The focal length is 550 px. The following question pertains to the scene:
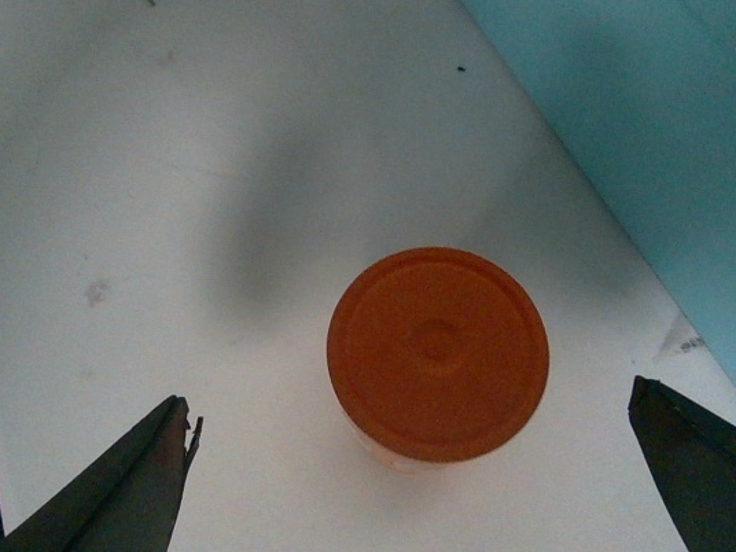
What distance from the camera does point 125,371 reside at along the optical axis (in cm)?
19.0

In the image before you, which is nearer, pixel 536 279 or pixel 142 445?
pixel 142 445

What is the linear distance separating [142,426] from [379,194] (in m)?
0.151

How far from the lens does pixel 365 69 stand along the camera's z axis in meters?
0.246

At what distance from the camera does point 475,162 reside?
228mm

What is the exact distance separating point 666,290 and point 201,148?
0.190 metres

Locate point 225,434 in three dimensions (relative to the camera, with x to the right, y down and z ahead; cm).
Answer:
(-4.8, 5.4, 18.2)

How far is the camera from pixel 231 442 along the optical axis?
0.595ft

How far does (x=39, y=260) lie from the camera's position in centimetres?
20.7

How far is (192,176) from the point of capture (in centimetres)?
22.1

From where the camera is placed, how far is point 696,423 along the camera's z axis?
0.087 m

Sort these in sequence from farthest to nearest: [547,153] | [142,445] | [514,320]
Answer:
[547,153] > [514,320] > [142,445]

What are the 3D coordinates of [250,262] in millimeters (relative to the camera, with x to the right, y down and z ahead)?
(-45, -5, 207)

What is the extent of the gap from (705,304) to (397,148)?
0.410 feet

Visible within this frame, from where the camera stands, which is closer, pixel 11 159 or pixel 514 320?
pixel 514 320

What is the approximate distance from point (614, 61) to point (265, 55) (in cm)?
14.9

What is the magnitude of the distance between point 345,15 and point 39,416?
0.702ft

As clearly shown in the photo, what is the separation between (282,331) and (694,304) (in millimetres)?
139

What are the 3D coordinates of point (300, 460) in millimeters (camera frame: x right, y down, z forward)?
(-23, 61, 180)

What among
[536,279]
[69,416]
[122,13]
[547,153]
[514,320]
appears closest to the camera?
[514,320]

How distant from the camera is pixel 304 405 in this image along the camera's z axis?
18.7cm

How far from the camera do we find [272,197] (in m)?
0.218
